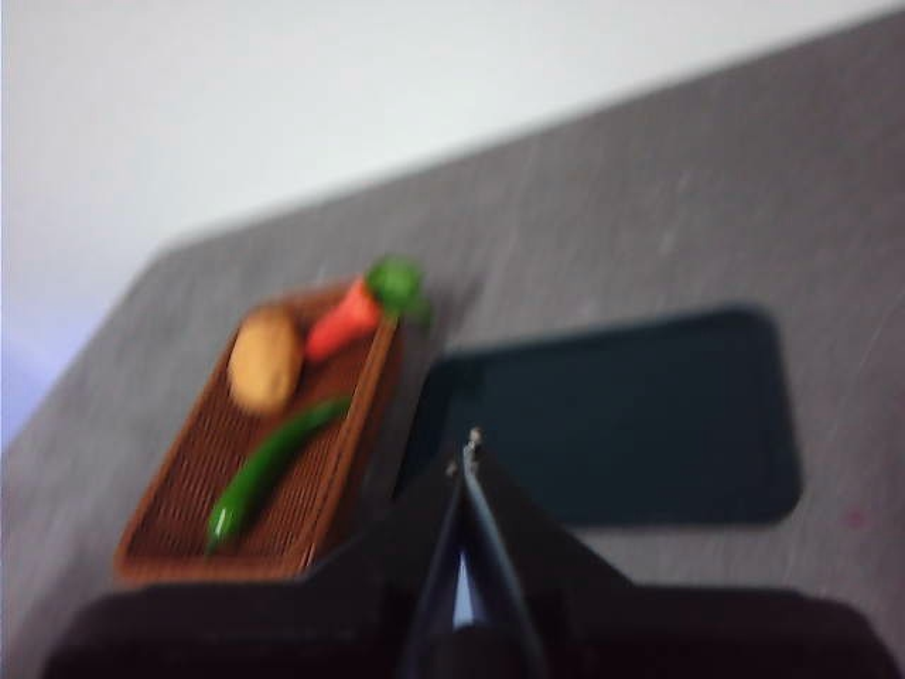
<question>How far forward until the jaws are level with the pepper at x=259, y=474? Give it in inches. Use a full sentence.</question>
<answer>The approach-axis offset between the TCP and the pepper at x=259, y=474 is 13.5 inches.</answer>
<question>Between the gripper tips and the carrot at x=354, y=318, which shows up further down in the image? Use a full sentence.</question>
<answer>The gripper tips are further down in the image.</answer>
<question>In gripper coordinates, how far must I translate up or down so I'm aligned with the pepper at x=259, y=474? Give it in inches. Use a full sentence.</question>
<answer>The gripper's vertical error to the pepper at x=259, y=474, expressed in its own frame, is 8.7 inches down.</answer>
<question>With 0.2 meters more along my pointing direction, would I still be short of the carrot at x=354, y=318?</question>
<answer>Yes</answer>
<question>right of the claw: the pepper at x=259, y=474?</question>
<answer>No</answer>
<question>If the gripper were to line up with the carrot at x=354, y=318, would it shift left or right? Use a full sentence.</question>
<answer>The carrot at x=354, y=318 lies to the gripper's left.</answer>
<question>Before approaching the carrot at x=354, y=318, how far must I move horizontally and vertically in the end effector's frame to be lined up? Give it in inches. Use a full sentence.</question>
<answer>The alignment correction needed for the carrot at x=354, y=318 in gripper coordinates is 3.6 inches left and 4.2 inches down.</answer>
